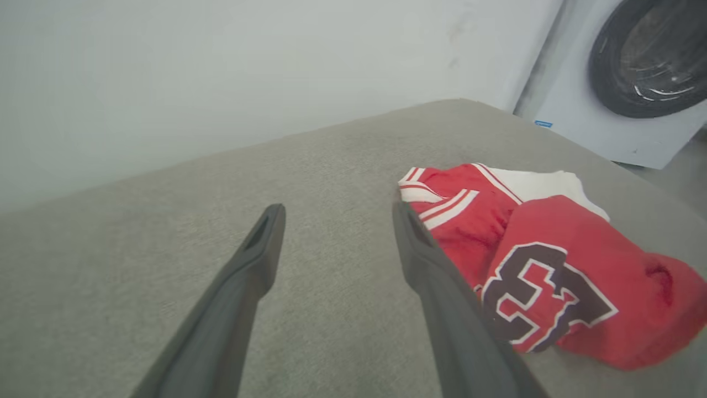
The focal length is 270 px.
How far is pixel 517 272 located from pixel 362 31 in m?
0.55

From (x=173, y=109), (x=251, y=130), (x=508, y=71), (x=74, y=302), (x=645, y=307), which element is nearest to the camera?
(x=645, y=307)

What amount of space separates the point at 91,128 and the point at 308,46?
386 millimetres

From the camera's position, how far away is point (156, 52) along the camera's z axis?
1.312 ft

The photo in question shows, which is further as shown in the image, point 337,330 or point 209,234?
point 209,234

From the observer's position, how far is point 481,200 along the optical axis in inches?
10.37

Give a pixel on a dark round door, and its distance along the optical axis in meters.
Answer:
(647,61), 0.838 meters

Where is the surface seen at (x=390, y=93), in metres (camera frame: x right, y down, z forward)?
(0.099, -0.253, 0.696)

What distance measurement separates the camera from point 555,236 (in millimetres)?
199

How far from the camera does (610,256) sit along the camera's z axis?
18.2cm

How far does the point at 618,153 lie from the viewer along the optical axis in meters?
1.03

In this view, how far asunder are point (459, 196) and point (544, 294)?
11.6 centimetres

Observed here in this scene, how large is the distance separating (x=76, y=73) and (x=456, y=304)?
0.54 m

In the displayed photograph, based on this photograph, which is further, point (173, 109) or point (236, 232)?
point (173, 109)

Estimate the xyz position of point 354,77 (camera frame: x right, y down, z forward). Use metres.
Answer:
(0.006, -0.258, 0.614)

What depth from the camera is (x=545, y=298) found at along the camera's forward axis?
17.6 centimetres

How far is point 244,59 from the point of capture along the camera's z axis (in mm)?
472

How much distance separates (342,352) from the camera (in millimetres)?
189
